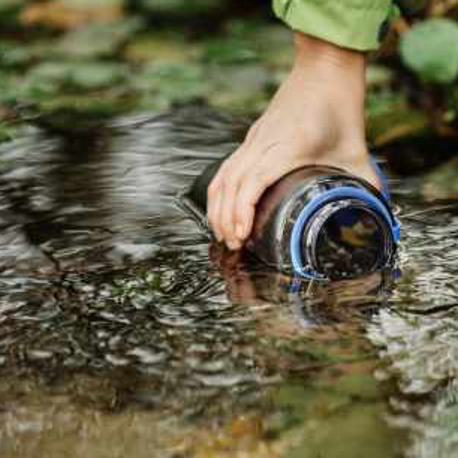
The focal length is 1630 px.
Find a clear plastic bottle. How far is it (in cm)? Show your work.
Location: (316, 223)
Edge pixels: (183, 198), (398, 238)
Apparent span = sqrt((398 - 183)**2 + (238 - 198)**2) = 219 px
Real span ~ 13.5 cm
Depth = focal length * real span / apparent span = 1630 * 13.5 / 219 = 100.5 cm
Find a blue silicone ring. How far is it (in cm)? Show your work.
Location: (318, 205)
Edge pixels: (291, 246), (377, 198)
Apparent span = sqrt((377 - 291)**2 + (246 - 198)**2) = 98 px
Real span ~ 6.0 cm
Depth = focal length * real span / apparent span = 1630 * 6.0 / 98 = 99.8 cm
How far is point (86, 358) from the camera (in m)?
0.920
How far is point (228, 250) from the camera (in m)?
1.056
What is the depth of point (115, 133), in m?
1.304
